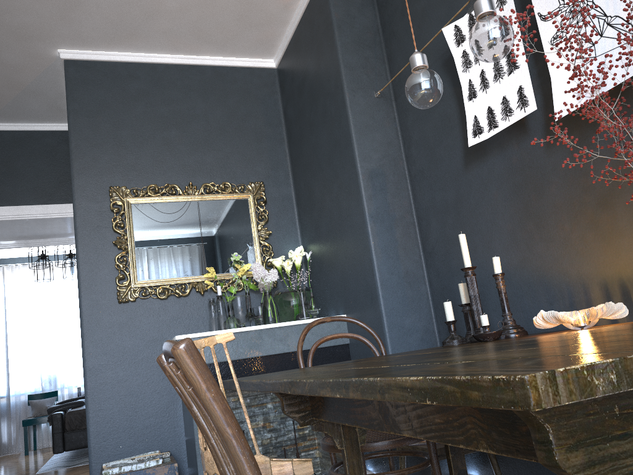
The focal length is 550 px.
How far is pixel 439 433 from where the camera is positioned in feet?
3.50

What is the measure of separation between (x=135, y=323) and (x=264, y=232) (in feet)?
3.44

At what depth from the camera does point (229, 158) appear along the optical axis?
3.93m

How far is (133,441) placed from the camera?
3.31 metres

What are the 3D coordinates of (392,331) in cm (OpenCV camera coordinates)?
(39, 44, 282)

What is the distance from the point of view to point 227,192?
12.6ft

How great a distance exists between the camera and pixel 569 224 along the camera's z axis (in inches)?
79.1

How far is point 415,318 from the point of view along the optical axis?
9.45 feet

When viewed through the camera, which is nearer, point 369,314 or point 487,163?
point 487,163

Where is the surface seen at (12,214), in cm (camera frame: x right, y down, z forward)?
(-244, -25, 440)

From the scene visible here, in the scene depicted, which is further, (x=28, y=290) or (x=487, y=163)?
(x=28, y=290)

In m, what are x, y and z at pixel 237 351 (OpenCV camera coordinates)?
(-0.44, 0.58, 3.03)

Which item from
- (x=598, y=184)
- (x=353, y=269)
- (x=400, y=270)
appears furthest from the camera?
(x=353, y=269)

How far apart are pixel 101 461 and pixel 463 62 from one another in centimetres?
294

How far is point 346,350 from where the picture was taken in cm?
326

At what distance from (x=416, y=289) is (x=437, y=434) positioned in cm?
188

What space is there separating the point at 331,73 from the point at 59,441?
4.77 m

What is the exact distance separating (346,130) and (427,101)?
152 cm

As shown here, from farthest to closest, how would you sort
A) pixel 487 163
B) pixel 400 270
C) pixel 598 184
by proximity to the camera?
pixel 400 270
pixel 487 163
pixel 598 184

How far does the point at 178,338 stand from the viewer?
2.94 meters

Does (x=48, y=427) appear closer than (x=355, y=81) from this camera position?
No

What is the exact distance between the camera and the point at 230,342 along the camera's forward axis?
9.95 ft

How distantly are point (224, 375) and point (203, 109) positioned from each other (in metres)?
1.96
